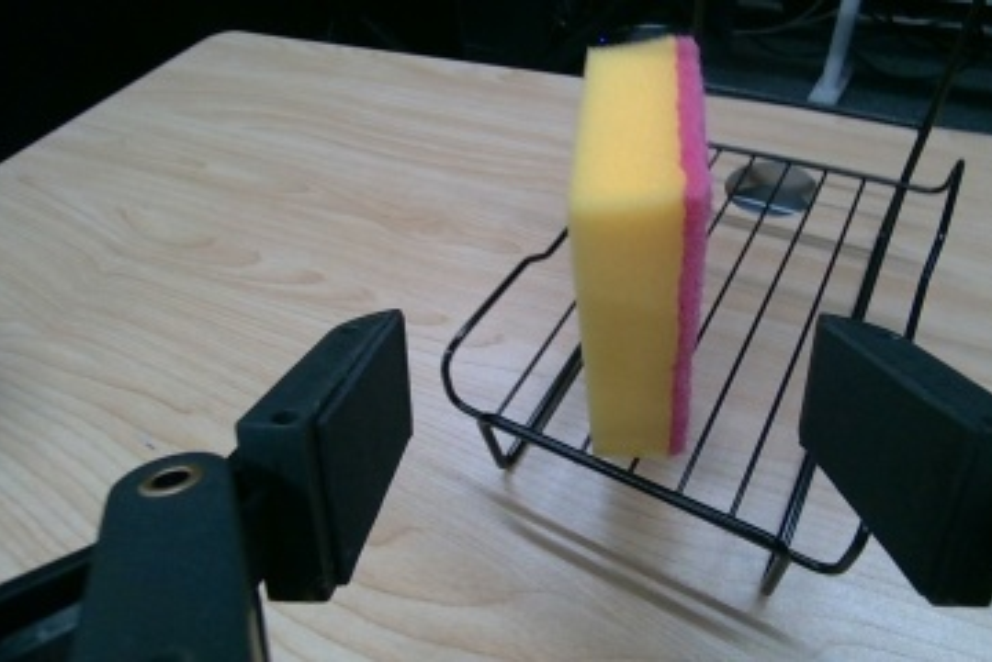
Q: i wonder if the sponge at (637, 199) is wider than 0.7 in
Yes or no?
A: yes
